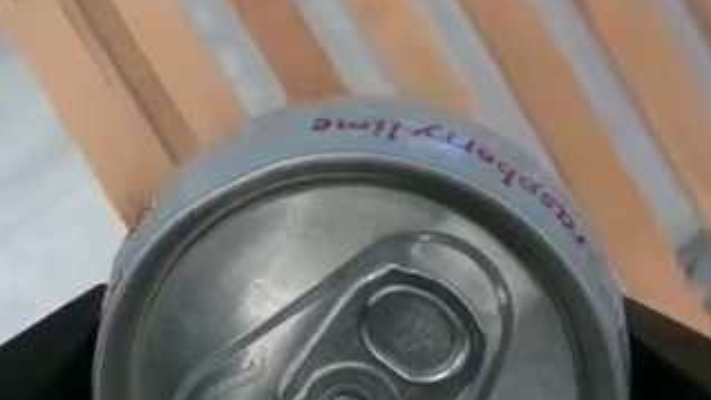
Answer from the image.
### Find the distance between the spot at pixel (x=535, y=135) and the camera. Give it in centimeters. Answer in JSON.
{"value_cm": 21.6}

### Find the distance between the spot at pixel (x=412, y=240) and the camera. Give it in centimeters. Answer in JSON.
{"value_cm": 8.2}

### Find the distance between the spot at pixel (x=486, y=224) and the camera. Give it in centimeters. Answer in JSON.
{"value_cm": 8.3}

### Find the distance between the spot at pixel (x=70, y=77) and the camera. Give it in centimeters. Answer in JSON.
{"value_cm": 18.9}

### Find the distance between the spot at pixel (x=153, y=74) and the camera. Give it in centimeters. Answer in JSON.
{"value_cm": 19.7}

